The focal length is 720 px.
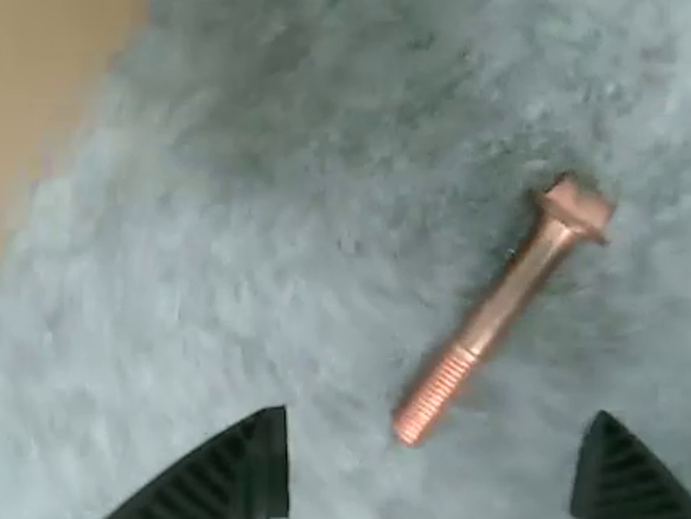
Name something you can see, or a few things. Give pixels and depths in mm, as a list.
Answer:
- bolt [505,309]: 173 mm

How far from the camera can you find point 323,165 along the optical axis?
7.03 inches

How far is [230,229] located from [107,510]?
87 mm

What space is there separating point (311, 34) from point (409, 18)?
23mm

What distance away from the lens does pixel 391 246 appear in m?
0.18

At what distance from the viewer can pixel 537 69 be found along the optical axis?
0.561ft

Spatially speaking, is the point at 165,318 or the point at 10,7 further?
the point at 165,318

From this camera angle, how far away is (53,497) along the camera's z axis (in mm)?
198

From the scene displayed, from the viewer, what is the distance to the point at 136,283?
18.7 centimetres

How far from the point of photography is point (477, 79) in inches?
6.79

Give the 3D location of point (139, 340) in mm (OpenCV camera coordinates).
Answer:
(-55, 22, 189)

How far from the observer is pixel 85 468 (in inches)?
7.71

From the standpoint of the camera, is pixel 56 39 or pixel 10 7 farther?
pixel 56 39

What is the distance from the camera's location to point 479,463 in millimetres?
184

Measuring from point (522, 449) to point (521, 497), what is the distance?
0.043 feet

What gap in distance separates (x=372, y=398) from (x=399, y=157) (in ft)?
0.20

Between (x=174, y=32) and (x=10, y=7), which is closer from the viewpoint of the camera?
(x=10, y=7)

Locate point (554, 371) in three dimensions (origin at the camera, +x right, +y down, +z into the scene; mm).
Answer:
(52, 28, 179)
